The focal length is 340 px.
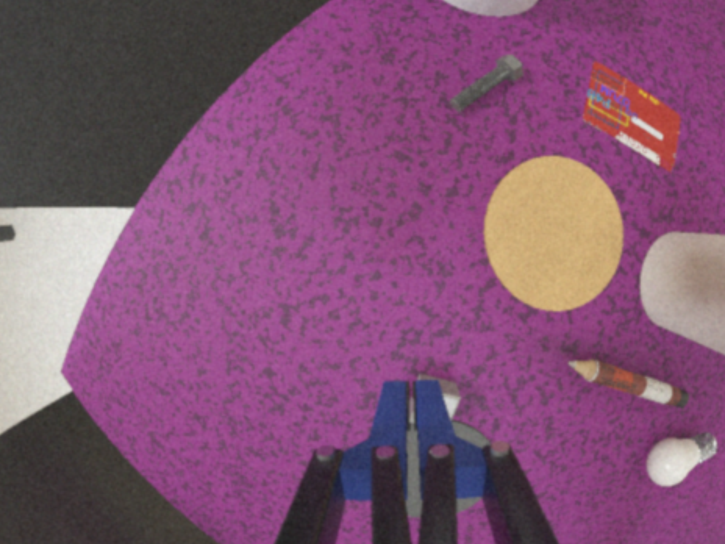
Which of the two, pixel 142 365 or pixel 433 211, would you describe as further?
pixel 142 365

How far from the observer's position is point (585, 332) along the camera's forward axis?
0.195 m

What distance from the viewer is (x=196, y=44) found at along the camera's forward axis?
0.420m

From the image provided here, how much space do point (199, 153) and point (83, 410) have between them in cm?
37.8

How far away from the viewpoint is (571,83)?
17.9 cm

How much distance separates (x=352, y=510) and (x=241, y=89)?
0.326 m

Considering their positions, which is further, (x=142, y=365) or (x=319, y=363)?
(x=142, y=365)

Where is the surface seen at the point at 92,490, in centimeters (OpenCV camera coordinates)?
(-32.8, 23.4, 25.9)

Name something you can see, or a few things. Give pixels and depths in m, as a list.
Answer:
- marker (630, 382): 0.179 m
- bulb (678, 457): 0.158 m
- coaster (553, 233): 0.189 m
- bolt (497, 75): 0.176 m
- card (632, 116): 0.174 m

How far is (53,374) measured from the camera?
128.3 centimetres

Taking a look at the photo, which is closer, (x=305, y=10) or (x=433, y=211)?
(x=433, y=211)

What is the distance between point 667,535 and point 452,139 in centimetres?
48.9

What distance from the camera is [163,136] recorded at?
1.772 feet

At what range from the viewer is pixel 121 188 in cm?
54.3

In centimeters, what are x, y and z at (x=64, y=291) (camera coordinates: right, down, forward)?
(-140.2, 4.1, 120.1)

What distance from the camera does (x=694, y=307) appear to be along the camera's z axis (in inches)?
5.11

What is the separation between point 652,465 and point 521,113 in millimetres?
292

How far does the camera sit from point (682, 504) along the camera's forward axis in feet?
0.633
